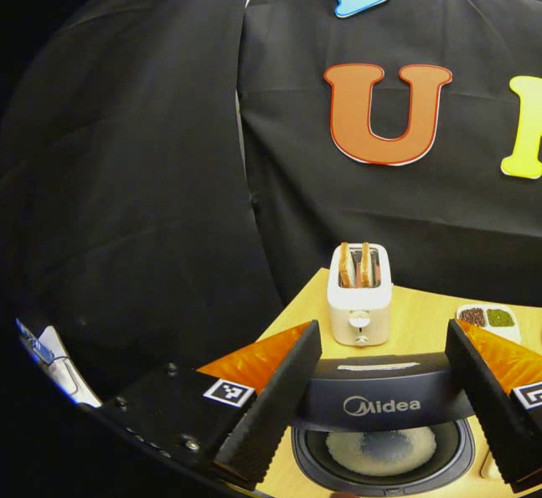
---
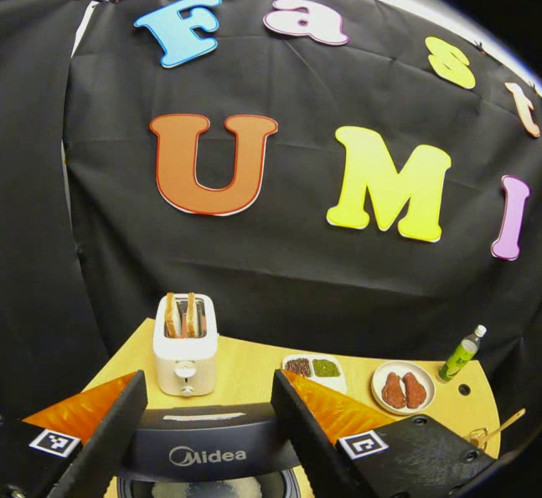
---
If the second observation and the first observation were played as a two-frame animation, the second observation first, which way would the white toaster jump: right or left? right
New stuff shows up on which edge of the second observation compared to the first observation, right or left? right
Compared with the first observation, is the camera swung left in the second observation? no
